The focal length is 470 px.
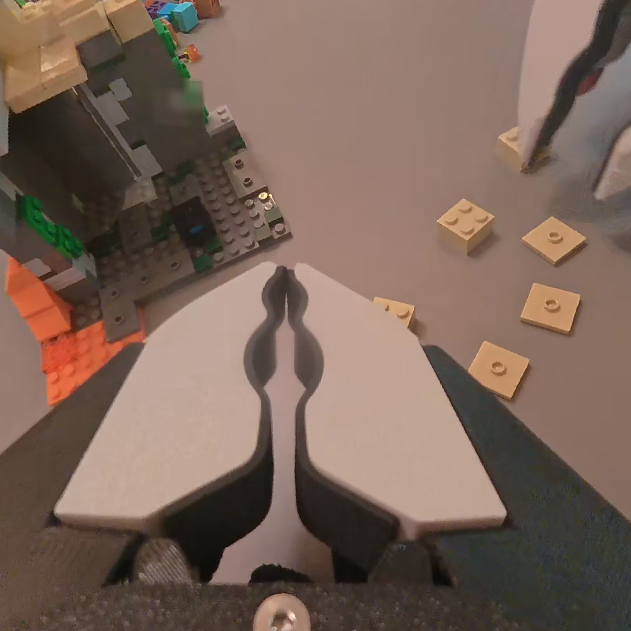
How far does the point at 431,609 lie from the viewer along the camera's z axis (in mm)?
52

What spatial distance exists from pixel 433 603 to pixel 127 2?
9.32 inches

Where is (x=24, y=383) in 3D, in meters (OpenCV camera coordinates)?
(-0.137, 0.031, 0.213)

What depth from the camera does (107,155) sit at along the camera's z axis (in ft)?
0.781

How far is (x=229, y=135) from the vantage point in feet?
0.846

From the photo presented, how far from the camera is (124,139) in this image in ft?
0.776

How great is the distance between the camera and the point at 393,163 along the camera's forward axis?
0.762ft

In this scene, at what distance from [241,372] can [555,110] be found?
0.492 feet

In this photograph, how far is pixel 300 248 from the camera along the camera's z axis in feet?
0.714

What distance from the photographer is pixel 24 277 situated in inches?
8.00

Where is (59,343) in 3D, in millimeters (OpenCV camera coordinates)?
(-121, 12, 213)

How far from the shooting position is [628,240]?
0.608ft

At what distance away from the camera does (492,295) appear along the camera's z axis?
0.186 m

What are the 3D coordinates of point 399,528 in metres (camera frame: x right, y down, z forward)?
(0.011, 0.029, 0.065)
